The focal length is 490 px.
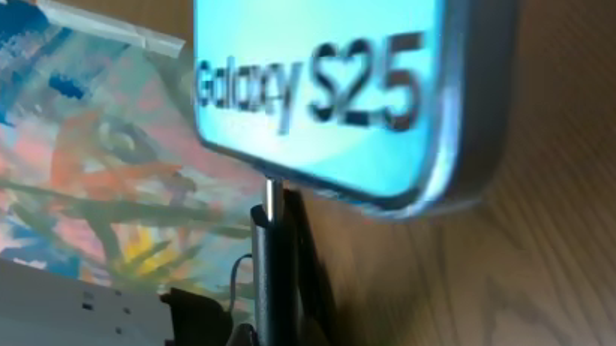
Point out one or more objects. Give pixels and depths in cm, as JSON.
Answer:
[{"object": "phone", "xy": [340, 48], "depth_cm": 5.1}]

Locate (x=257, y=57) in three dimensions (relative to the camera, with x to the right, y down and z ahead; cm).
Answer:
(-0.7, -1.7, 7.0)

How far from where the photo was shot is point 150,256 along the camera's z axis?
123.7 centimetres

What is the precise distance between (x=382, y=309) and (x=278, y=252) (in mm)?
339

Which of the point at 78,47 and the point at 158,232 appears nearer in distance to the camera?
the point at 78,47

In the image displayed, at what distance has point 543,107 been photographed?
313 millimetres

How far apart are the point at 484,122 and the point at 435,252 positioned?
34.0cm

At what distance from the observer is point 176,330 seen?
357 mm

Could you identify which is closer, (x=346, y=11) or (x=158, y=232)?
(x=346, y=11)

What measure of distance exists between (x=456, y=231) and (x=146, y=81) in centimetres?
66.8

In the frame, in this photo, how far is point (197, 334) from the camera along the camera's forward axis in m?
0.364

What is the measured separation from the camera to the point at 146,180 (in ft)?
3.390

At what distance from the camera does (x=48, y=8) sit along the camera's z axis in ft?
2.354

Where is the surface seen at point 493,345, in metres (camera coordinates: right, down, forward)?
(0.113, 0.106, 0.309)

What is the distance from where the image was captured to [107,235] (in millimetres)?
1144

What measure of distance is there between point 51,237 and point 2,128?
1.150 ft

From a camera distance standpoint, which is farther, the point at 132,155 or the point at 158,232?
the point at 158,232

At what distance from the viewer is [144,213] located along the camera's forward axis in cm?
111.1
